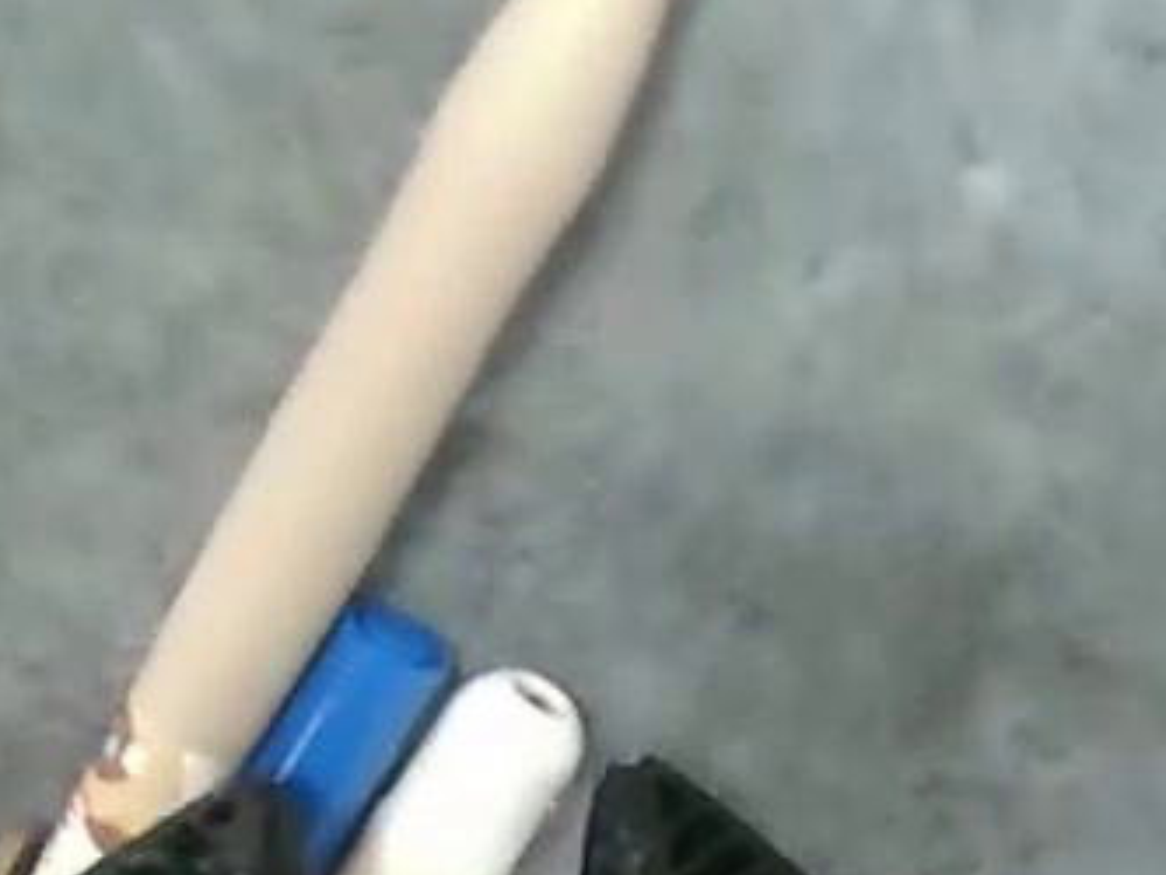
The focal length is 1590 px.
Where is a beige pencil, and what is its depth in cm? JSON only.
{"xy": [526, 124], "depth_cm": 10.4}
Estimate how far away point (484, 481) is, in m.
0.118
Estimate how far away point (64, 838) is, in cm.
13.2
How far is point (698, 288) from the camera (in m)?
0.110
